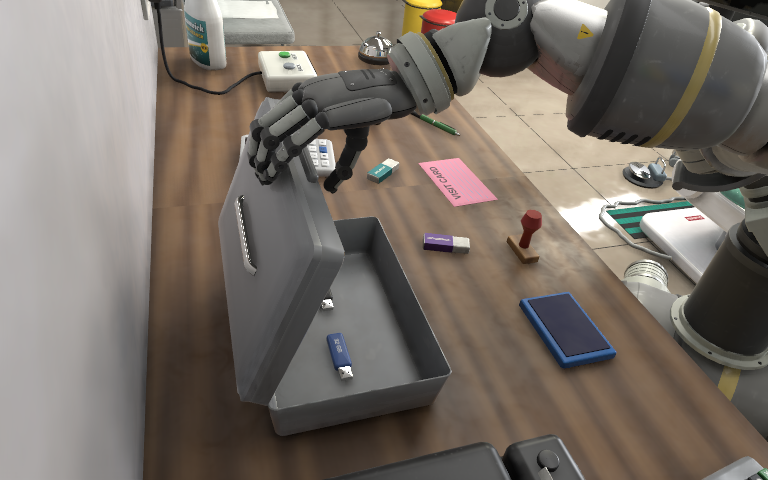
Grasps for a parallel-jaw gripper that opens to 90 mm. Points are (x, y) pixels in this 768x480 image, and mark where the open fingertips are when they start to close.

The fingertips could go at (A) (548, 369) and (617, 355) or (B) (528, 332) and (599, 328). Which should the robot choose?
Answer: B

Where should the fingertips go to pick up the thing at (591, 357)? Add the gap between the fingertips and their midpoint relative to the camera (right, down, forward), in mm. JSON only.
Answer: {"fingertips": [[530, 336], [597, 324]], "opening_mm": 90, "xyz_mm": [207, 104, 624]}

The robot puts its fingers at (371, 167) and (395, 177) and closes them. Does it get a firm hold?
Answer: Yes

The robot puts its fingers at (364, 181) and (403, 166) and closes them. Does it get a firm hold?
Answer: Yes

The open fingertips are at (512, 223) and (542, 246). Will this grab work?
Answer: Yes

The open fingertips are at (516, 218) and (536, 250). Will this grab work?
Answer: Yes

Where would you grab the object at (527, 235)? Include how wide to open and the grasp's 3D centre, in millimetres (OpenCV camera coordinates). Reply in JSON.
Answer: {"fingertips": [[506, 235], [547, 232]], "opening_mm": 60, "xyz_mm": [188, -8, 712]}

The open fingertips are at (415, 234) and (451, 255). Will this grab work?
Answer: No

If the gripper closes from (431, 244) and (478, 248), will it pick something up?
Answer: No

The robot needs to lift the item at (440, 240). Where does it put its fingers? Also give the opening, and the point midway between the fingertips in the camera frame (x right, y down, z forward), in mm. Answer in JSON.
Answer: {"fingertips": [[453, 232], [456, 262]], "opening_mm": 63, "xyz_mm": [95, 9, 727]}

